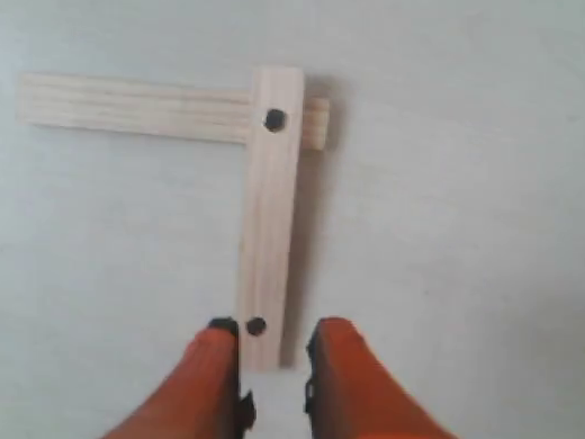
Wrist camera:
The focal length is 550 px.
The estimated depth of the spot at <281, 149> from the camera is eighteen centimetres.
From where the picture was taken, the spot at <320, 186> is about nineteen centimetres away.
The picture puts the spot at <60, 46> at a depth of nineteen centimetres.
